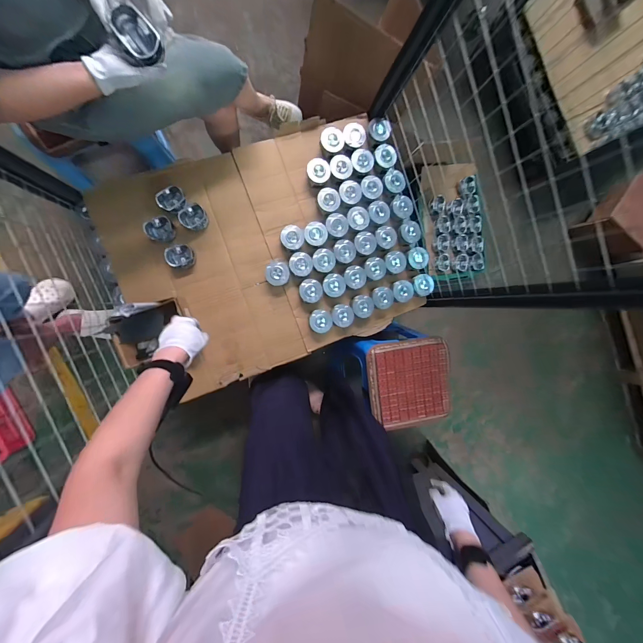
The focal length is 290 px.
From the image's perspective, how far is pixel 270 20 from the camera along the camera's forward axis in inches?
47.15

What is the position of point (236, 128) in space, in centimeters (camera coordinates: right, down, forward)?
(-28.4, -64.4, 97.1)

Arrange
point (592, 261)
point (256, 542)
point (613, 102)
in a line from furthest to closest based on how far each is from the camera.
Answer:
1. point (613, 102)
2. point (592, 261)
3. point (256, 542)

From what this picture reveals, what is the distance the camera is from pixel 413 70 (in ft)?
2.44

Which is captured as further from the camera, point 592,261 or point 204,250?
point 204,250

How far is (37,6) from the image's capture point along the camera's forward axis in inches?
18.44

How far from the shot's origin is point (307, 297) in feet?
3.03

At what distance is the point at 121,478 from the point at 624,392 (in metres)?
1.97

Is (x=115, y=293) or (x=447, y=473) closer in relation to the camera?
(x=115, y=293)

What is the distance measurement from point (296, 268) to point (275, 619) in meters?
0.80

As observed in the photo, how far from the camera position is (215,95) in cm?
72.1

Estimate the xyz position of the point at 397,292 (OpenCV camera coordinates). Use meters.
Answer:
(0.255, -0.097, 0.981)

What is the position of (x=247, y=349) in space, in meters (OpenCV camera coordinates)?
(-0.245, 0.091, 0.960)

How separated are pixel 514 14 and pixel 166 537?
1792 millimetres

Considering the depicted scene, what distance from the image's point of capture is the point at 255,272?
945mm

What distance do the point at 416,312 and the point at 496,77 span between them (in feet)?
3.24

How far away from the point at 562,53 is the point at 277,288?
4.172 feet

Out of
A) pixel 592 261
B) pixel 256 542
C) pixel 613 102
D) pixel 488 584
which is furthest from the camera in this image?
pixel 613 102

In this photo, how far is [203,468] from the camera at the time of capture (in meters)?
1.25

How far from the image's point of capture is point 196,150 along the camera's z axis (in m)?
1.22

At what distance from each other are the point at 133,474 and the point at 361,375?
74.5cm

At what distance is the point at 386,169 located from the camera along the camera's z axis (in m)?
0.97
